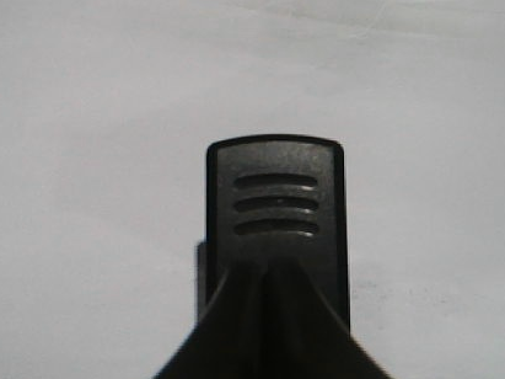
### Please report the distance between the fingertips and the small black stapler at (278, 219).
about 1.7 cm

